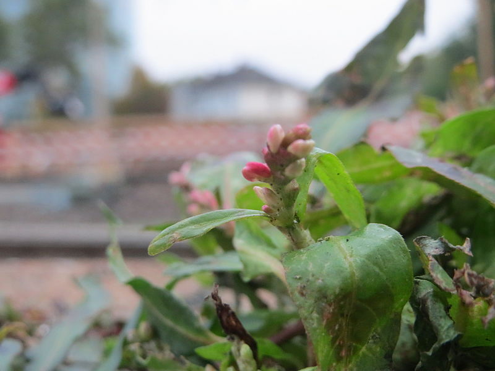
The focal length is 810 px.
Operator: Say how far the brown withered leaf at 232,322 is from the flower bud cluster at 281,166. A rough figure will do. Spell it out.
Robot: Thirty millimetres.
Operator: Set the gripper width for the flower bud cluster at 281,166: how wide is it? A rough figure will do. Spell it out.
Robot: Ten millimetres.
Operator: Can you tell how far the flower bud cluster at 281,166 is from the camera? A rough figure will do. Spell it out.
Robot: One hundred forty-eight millimetres.
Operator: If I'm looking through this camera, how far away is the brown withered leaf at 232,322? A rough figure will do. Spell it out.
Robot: One hundred fifty millimetres.
